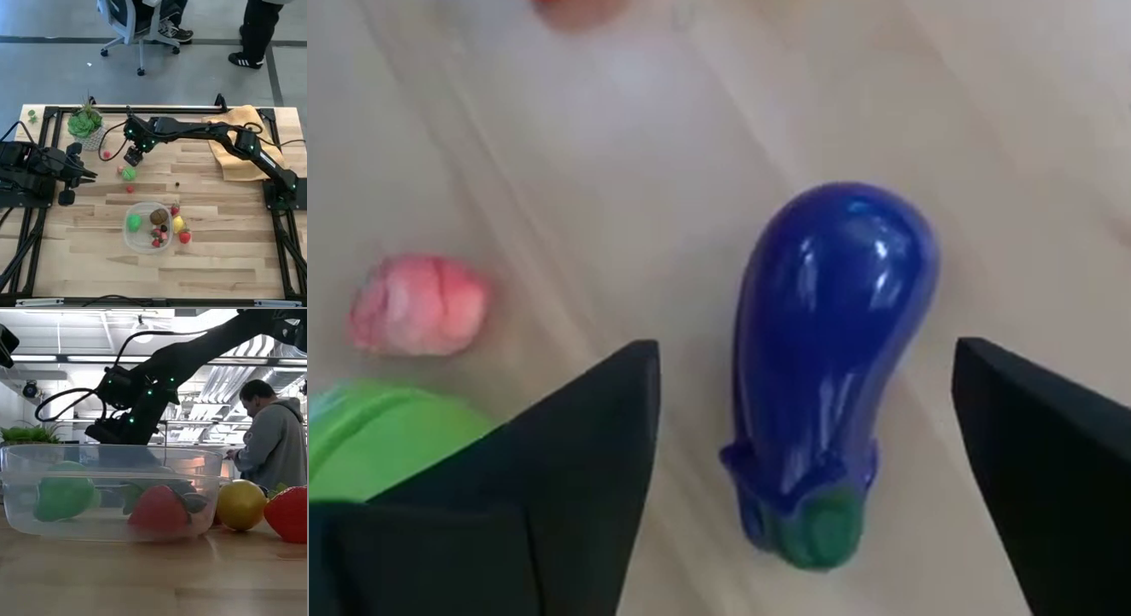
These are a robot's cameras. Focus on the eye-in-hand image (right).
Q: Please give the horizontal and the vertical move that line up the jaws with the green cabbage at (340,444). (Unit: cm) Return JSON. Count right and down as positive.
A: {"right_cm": -8.4, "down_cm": 1.7}
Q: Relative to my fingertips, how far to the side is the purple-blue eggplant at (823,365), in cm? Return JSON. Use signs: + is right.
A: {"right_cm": 0.2}
